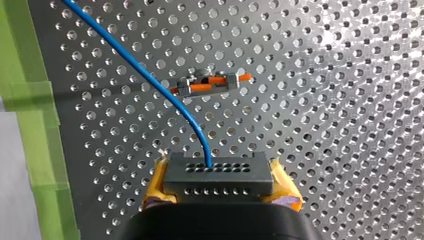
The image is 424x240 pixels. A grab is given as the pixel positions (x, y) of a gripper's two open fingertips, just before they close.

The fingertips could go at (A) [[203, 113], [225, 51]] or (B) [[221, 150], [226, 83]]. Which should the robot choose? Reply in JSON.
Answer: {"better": "A", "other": "finger_hits_object"}

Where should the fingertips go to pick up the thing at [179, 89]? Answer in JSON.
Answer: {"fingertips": [[209, 54], [215, 110]]}

